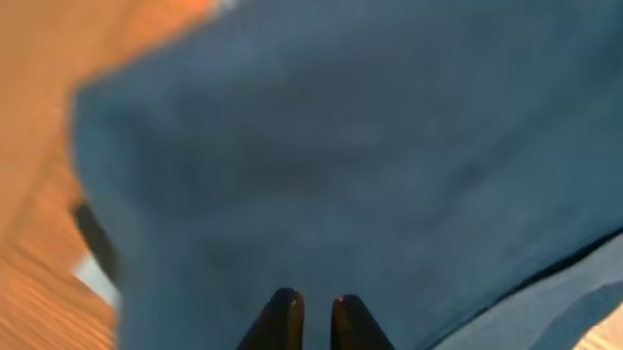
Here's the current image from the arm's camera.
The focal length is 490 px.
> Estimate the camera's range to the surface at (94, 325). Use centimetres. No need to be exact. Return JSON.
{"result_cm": 40}
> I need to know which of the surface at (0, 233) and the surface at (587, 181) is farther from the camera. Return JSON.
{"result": "surface at (0, 233)"}
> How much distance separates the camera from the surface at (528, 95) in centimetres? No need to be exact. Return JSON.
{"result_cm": 29}
